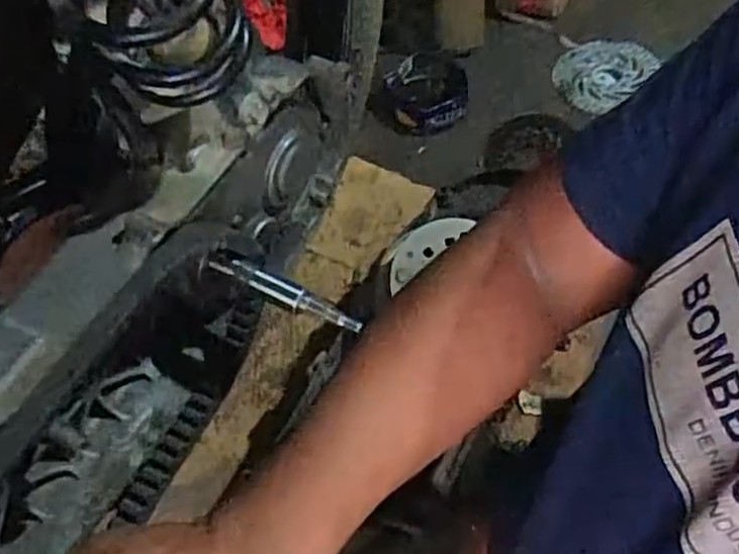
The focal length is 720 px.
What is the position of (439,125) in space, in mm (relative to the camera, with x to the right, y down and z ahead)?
(169, -364, 1717)

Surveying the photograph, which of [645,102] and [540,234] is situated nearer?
[645,102]

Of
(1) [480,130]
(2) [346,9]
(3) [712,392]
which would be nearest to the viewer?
(3) [712,392]

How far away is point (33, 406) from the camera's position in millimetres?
310

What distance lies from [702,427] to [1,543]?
363 millimetres

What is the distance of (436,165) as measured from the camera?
5.875ft

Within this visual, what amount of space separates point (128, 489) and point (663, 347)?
30.6cm

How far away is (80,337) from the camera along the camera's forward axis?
0.321 m

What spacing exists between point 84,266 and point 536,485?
25.2cm

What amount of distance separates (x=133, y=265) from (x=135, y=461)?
14.9 cm

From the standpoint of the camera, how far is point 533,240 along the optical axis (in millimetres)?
369

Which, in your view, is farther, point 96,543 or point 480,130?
point 480,130

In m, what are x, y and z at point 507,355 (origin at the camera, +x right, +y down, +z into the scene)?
(0.074, 0.042, 0.380)

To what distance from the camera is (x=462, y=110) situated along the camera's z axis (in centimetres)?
171.8

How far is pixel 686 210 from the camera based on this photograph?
28.6 cm

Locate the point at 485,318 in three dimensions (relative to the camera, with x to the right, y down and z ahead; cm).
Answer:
(6.1, 2.2, 37.1)

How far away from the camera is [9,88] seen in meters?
0.414

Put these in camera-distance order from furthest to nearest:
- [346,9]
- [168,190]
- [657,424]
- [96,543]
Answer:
[346,9]
[168,190]
[96,543]
[657,424]

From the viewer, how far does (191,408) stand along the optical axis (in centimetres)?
44.0

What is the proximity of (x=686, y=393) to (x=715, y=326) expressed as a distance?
0.029 meters

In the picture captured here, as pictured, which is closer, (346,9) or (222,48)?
(222,48)

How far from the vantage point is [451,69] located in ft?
5.754

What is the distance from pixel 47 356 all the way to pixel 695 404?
26.4 cm
